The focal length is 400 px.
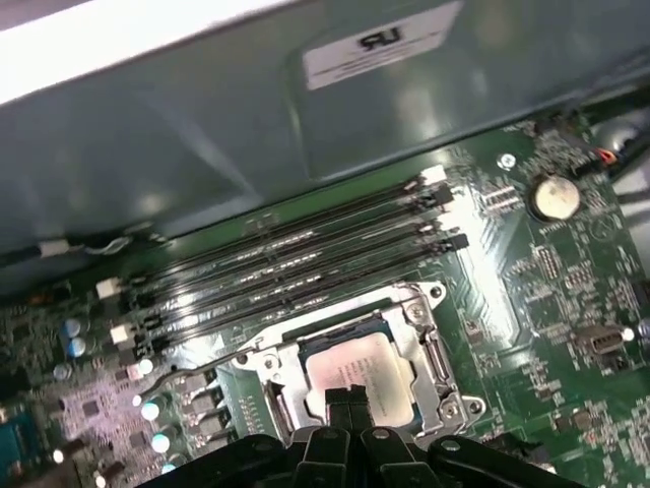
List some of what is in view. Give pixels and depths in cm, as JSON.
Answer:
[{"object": "cpu", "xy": [363, 369], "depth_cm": 17.8}]

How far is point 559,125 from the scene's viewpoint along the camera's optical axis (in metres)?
0.19

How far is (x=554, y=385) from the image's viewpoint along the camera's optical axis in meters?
0.18

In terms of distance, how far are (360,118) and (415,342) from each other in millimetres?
105

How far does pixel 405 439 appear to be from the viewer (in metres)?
0.11

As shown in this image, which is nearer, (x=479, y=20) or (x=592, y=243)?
(x=479, y=20)

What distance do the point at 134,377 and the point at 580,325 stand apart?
20.8cm

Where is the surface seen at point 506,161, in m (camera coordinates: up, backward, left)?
(0.041, -0.187, -0.086)

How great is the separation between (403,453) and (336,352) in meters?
0.08

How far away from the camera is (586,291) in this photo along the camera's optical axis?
18.6cm

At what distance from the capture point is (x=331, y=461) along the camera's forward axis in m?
0.09

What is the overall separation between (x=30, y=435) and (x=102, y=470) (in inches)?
1.44

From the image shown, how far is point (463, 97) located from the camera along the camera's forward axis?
13.2cm

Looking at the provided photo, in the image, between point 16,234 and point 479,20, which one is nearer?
point 479,20

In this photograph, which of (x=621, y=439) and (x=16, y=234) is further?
(x=621, y=439)

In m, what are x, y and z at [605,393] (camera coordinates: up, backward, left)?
(-0.067, -0.184, -0.131)

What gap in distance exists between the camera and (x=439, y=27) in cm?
7.9

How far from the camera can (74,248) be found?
152 mm
